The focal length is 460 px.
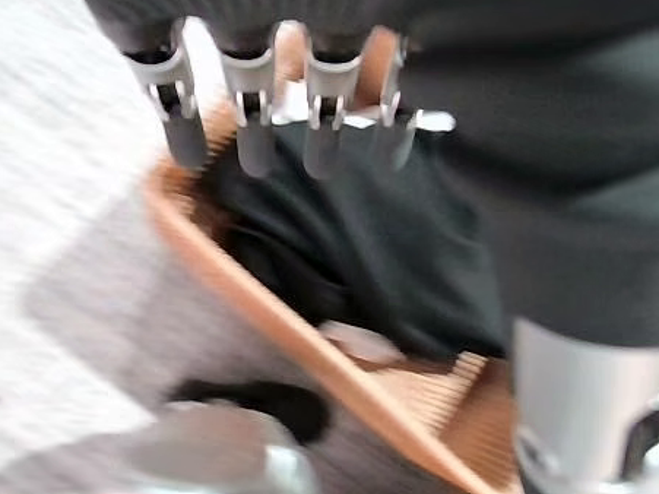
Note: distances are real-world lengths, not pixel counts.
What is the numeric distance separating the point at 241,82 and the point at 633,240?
0.117 m

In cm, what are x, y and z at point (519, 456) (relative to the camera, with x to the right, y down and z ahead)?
(3.8, 4.2, 8.9)

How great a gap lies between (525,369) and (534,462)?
2.4 centimetres

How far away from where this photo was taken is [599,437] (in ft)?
0.245

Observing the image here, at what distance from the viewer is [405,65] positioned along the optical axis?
2.54 inches

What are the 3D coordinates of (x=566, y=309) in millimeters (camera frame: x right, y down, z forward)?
(33, 9, 66)

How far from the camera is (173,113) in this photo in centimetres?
14.3

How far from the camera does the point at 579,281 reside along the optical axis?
0.062m

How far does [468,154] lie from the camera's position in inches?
2.55

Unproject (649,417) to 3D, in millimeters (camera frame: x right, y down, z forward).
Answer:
(50, 27, 72)

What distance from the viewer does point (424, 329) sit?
13.40 inches

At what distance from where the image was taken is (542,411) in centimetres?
7.8

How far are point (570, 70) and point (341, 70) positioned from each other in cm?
10.0

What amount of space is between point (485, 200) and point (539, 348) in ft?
0.084

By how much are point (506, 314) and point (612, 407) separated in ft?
0.067

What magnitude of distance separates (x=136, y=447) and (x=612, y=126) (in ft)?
0.712

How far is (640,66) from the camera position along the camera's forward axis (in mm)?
48

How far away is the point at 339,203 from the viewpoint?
321mm
